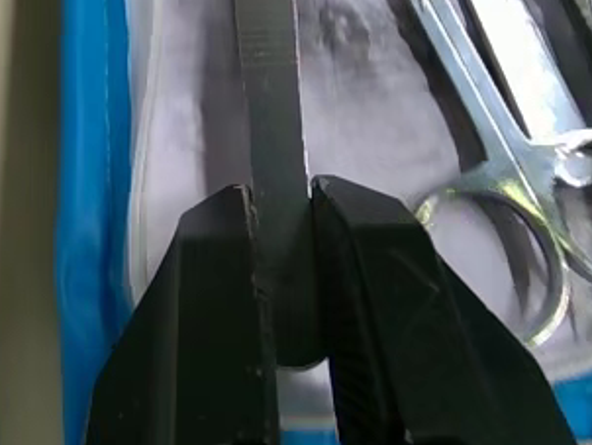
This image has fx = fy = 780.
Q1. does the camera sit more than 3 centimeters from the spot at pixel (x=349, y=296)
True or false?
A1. True

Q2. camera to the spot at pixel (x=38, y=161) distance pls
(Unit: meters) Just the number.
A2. 0.127

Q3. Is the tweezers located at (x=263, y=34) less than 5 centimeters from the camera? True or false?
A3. False

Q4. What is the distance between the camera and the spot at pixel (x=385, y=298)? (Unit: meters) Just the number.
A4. 0.075

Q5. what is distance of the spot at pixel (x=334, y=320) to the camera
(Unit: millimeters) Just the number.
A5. 87

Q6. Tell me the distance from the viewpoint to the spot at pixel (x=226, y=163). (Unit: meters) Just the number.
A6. 0.125

